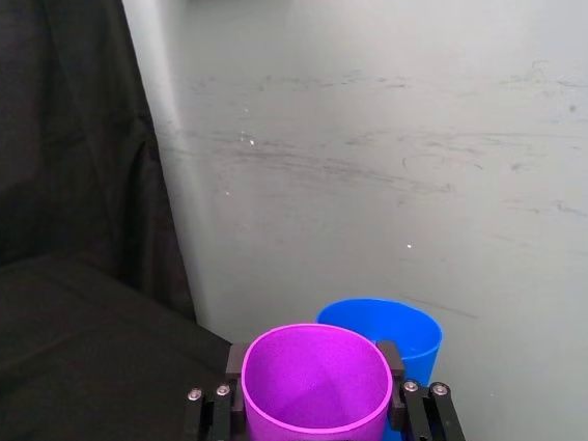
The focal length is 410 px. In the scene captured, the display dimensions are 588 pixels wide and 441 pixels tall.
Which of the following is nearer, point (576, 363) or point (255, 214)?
point (576, 363)

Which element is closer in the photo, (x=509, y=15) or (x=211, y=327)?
(x=509, y=15)

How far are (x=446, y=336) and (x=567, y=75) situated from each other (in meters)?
0.394

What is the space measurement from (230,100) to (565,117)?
541 millimetres

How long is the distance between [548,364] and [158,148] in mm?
801

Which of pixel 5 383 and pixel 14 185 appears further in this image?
pixel 14 185

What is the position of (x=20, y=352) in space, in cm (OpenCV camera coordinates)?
(-33.8, 16.3, 48.8)

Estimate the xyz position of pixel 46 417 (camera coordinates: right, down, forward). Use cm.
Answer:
(-24.4, 19.4, 38.9)

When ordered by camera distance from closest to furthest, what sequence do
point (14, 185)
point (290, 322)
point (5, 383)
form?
point (5, 383), point (14, 185), point (290, 322)

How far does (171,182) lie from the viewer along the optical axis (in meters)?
0.984

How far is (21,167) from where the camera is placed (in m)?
0.701

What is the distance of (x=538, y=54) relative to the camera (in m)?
0.457

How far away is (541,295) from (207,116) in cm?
65.8

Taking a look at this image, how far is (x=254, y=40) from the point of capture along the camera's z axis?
2.290 feet

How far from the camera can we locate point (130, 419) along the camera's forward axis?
384 millimetres

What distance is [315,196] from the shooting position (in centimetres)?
71.7

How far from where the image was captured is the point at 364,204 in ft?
2.159

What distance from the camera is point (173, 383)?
0.430m

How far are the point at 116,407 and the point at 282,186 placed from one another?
46.5cm

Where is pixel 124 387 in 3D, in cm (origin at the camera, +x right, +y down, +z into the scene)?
(-18.0, 17.8, 42.6)

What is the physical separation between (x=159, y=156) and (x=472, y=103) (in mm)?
638

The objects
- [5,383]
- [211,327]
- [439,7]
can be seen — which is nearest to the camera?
[5,383]

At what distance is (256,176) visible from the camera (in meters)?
0.795
